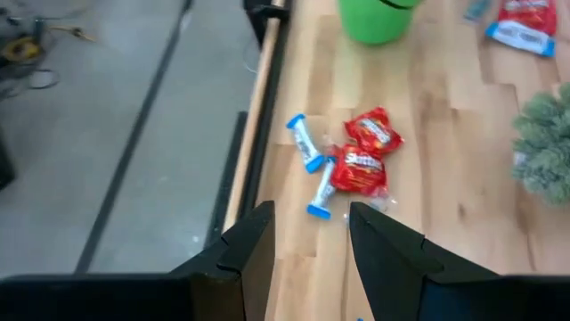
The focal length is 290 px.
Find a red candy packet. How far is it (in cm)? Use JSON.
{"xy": [369, 128], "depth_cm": 41.8}
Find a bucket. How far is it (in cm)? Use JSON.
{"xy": [377, 19], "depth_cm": 42.2}
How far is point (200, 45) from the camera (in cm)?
183.2
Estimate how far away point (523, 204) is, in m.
0.355
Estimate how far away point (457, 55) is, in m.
0.454
